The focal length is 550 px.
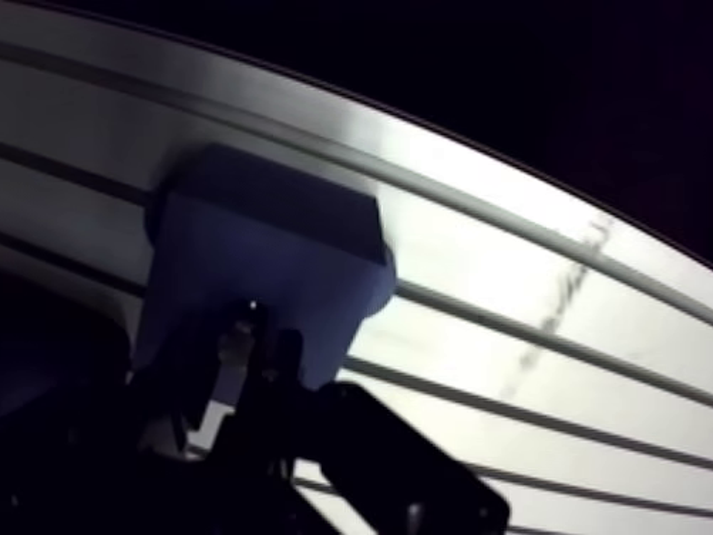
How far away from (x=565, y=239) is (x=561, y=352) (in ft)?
0.214

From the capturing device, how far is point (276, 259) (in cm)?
17.3

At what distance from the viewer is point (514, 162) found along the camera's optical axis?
0.239m

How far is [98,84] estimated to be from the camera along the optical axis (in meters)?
0.215

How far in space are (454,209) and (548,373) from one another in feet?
0.365

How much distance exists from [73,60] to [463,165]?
183 millimetres

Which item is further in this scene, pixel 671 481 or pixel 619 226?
pixel 671 481

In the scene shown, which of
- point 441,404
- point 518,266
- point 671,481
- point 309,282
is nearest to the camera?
point 309,282

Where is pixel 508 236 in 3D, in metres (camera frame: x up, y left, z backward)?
(0.014, -0.071, -0.247)

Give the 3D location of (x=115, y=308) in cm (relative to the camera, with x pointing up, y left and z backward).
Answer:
(-2.1, 12.6, -26.6)

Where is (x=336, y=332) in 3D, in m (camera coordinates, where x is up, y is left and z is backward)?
(-0.022, 0.007, -0.184)

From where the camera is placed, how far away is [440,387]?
292 millimetres

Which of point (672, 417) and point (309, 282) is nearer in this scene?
point (309, 282)

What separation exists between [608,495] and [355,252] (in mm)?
299

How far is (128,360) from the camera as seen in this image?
27.7cm

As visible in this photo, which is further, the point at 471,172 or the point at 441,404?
the point at 441,404

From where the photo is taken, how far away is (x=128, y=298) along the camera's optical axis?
0.264m

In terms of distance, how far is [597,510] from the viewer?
0.341 meters

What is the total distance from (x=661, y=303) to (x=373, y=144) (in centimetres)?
17.7

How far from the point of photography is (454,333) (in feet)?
0.889

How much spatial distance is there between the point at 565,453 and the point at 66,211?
0.319m

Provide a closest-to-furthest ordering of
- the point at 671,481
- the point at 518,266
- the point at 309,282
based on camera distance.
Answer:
the point at 309,282
the point at 518,266
the point at 671,481

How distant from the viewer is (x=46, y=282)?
26.0 cm
